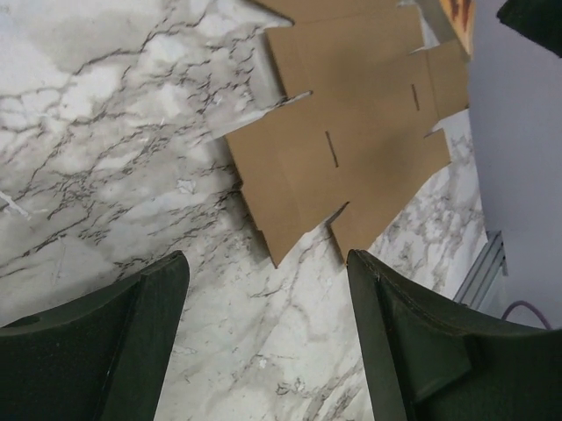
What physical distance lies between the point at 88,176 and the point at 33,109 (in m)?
0.033

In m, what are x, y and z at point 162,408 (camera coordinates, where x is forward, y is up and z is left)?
(0.173, -0.098, 0.062)

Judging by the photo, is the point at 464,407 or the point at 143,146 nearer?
the point at 464,407

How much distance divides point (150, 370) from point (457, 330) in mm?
89

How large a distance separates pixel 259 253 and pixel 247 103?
9.5cm

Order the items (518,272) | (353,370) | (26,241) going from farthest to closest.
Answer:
(518,272) > (353,370) > (26,241)

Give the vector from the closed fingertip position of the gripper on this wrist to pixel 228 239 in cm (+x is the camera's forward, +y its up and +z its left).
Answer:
(5.5, 0.4, 2.6)

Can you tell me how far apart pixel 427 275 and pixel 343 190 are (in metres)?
0.194

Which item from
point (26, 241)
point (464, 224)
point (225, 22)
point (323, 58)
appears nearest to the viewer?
point (26, 241)

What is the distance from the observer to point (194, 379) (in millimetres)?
187

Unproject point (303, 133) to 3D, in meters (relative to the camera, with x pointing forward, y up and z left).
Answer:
(0.250, 0.059, -0.014)

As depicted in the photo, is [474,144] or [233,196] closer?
[233,196]

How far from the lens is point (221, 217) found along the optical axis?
201 millimetres

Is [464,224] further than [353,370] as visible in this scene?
Yes

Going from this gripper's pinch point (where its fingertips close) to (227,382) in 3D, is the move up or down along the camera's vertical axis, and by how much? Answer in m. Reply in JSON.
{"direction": "down", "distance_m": 0.081}

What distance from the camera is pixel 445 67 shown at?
0.426 metres

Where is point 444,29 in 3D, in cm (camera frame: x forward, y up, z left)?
(42.3, 23.1, -19.9)

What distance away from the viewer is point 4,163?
131 millimetres

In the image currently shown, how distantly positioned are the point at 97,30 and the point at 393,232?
294mm

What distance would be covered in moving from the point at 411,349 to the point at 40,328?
0.259 ft

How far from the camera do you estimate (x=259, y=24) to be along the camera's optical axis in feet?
0.735

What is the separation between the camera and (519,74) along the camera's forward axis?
497mm

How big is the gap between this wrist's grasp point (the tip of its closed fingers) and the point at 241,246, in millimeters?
65

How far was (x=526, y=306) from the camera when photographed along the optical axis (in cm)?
63.2

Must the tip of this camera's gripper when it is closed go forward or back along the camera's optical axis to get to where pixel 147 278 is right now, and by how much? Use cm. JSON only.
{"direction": "back", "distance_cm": 4.2}

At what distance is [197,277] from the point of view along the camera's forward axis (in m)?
0.189

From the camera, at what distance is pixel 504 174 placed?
563mm
